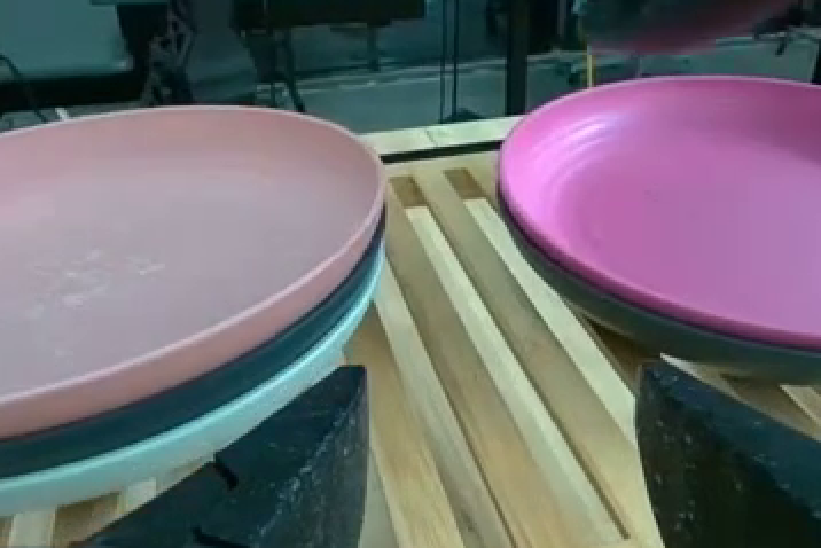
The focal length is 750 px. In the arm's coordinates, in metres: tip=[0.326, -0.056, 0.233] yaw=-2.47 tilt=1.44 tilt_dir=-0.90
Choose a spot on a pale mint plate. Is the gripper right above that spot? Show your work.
Pale mint plate: pixel (33, 489)
Spot straight below the gripper: below the image
Gap right in the image ≈ -0.100 m
Gap up in the image ≈ 0.031 m
Image right, in the arm's axes = (cos(yaw), sin(yaw)) = (cos(-2.47), sin(-2.47)) = (-0.783, -0.622)
Image up, in the arm's axes = (-sin(yaw), cos(yaw)) = (0.622, -0.783)
Move = gap right × image right + gap up × image up = -0.100 × (-0.783, -0.622) + 0.031 × (0.622, -0.783) = (0.098, 0.038) m
Goal = tip + move = (0.326, -0.056) + (0.098, 0.038) = (0.424, -0.018) m
Length of the move = √(0.098² + 0.038²) = 0.105 m
Lined up (within 0.02 m)? 0.105 ≥ 0.02, so no
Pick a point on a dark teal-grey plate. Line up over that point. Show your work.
Dark teal-grey plate: pixel (264, 361)
Spot straight below the gripper: below the image
Gap right in the image ≈ -0.054 m
Gap up in the image ≈ 0.059 m
Image right, in the arm's axes = (cos(yaw), sin(yaw)) = (cos(-2.47), sin(-2.47)) = (-0.783, -0.622)
Image up, in the arm's axes = (-sin(yaw), cos(yaw)) = (0.622, -0.783)
Move = gap right × image right + gap up × image up = -0.054 × (-0.783, -0.622) + 0.059 × (0.622, -0.783) = (0.079, -0.013) m
Goal = tip + move = (0.326, -0.056) + (0.079, -0.013) = (0.405, -0.069) m
Length of the move = √(0.079² + (-0.013)²) = 0.080 m
Already lined up (within 0.02 m)? 0.080 ≥ 0.02, so no
